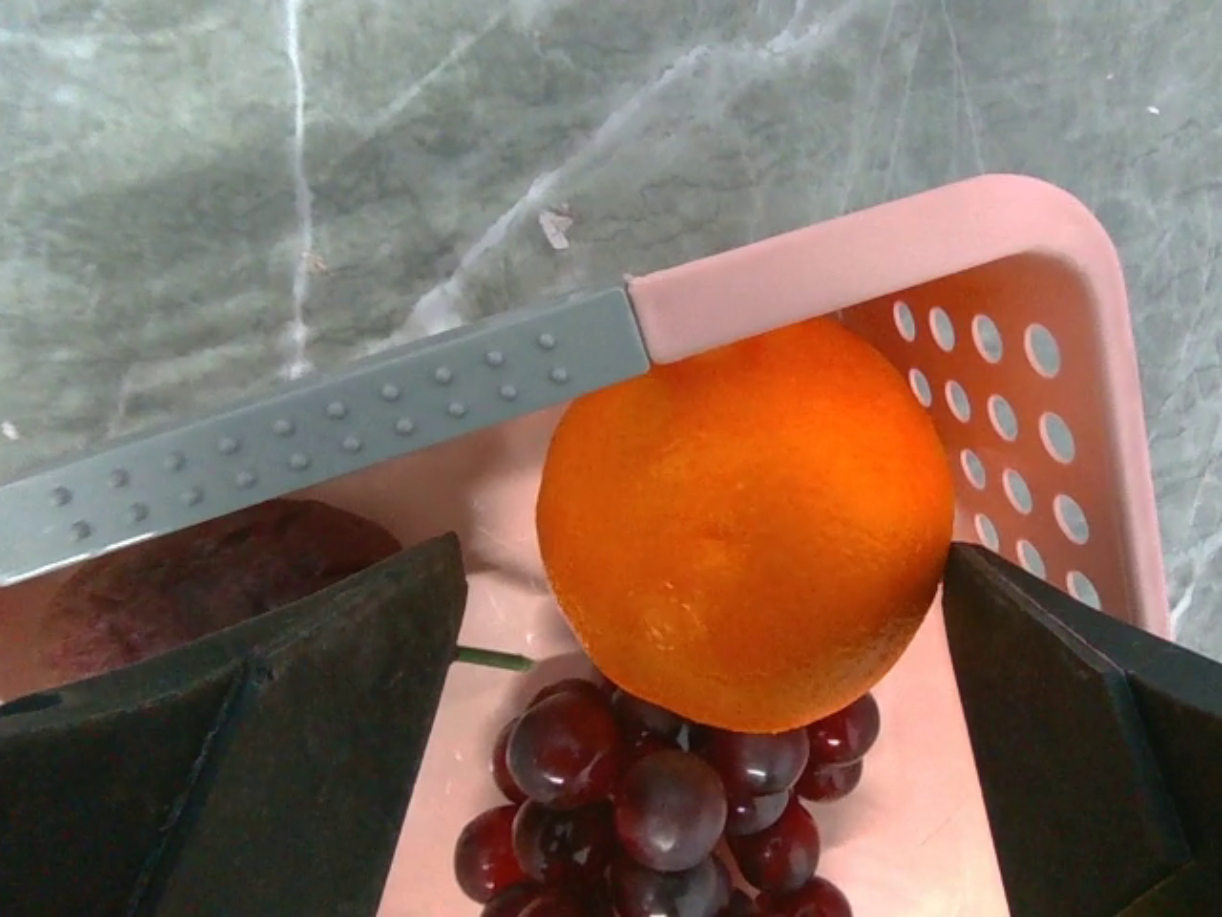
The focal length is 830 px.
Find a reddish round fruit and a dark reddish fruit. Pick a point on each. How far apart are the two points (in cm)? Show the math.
Reddish round fruit: at (566, 744), depth: about 15.0 cm
Dark reddish fruit: at (671, 791), depth: about 14.7 cm
Difference across the image: about 2.1 cm
Depth difference = 15.0 - 14.7 = 0.3 cm
Straight-line distance = sqrt(difference across the image^2 + depth difference^2) = sqrt(2.1^2 + 0.3^2) = 2.1 cm
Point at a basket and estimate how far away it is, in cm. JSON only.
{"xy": [396, 421], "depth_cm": 9.7}
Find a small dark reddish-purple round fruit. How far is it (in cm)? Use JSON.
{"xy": [841, 744], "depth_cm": 18.8}
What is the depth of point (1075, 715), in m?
0.09
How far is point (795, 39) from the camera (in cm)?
17.6
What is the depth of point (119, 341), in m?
0.16
